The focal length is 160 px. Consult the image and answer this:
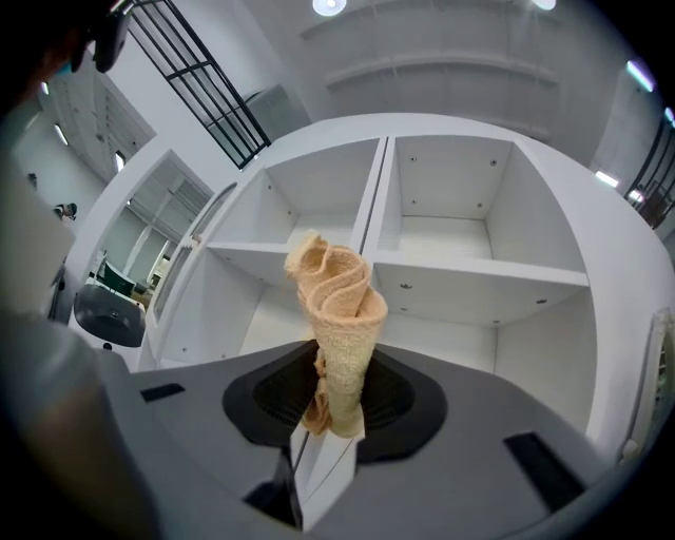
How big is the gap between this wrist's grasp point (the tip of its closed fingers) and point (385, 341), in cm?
28.4

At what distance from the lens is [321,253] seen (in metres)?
0.10

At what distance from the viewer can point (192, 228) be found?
1.563 ft

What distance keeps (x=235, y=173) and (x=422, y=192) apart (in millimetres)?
2068

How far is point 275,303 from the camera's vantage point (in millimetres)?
491

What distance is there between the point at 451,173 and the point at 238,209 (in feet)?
1.86

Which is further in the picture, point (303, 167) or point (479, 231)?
point (303, 167)

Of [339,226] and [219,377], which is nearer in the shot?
[219,377]

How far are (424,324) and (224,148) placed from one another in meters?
2.47

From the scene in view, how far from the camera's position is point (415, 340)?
1.026 ft

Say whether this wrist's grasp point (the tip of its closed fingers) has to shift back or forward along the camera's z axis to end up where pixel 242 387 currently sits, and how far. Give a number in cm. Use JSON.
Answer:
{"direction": "back", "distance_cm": 6.2}

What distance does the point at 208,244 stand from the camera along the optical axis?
347 millimetres

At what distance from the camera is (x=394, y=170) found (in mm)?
253

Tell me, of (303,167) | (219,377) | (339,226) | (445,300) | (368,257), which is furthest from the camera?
(339,226)

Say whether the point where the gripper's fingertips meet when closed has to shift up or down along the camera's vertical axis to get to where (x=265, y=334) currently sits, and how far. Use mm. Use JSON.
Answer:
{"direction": "down", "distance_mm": 168}

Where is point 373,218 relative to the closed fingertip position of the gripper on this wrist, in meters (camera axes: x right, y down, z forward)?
(0.049, -0.105, 0.068)

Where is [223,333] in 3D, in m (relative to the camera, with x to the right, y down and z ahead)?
(-0.342, 0.208, 0.397)

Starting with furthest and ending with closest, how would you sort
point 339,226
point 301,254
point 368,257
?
point 339,226 → point 368,257 → point 301,254

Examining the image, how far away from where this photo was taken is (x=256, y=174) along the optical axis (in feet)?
1.47

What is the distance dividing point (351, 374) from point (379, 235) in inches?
5.23

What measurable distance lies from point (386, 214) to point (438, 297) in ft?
0.42

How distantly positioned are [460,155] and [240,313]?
71.9cm

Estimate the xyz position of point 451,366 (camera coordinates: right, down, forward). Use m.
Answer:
(0.053, 0.047, 0.057)

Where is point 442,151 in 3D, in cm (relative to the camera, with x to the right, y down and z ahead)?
(22.0, -23.6, 25.4)

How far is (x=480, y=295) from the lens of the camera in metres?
0.14

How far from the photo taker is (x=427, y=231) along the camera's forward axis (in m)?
0.40

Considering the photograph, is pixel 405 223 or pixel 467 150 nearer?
pixel 467 150
